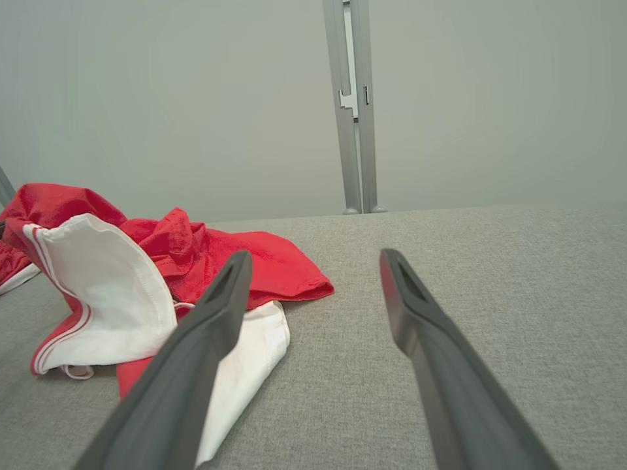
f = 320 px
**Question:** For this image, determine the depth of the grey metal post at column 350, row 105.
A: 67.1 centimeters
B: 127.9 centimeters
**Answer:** A

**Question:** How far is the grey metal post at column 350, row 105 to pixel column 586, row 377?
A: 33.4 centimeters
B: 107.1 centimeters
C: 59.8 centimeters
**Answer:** C

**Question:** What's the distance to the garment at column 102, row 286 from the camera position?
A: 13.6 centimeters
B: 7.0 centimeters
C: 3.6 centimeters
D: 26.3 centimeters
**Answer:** D

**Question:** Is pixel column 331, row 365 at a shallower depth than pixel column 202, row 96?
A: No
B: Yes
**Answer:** B

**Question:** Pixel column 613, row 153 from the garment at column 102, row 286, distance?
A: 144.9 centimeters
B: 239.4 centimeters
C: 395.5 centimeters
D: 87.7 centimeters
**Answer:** D

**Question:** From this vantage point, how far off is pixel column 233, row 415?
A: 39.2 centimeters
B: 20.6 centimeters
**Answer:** B

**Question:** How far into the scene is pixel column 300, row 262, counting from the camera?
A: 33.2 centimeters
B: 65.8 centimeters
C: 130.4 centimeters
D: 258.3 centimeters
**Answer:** A

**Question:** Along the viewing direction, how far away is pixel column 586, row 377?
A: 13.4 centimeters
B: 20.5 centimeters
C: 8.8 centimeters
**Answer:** B

